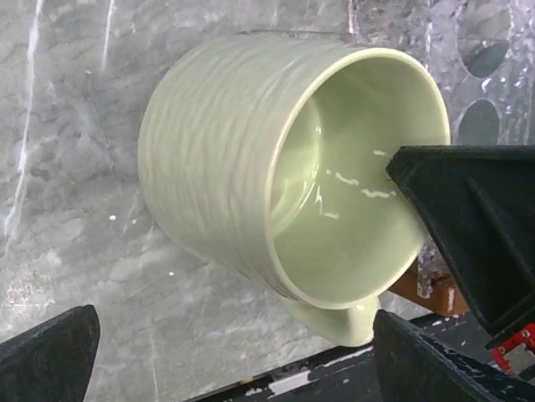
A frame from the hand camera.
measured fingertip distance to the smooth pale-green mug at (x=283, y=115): 2.4 in.
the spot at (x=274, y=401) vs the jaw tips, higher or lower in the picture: Lower.
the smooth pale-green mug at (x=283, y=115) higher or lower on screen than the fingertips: Higher.
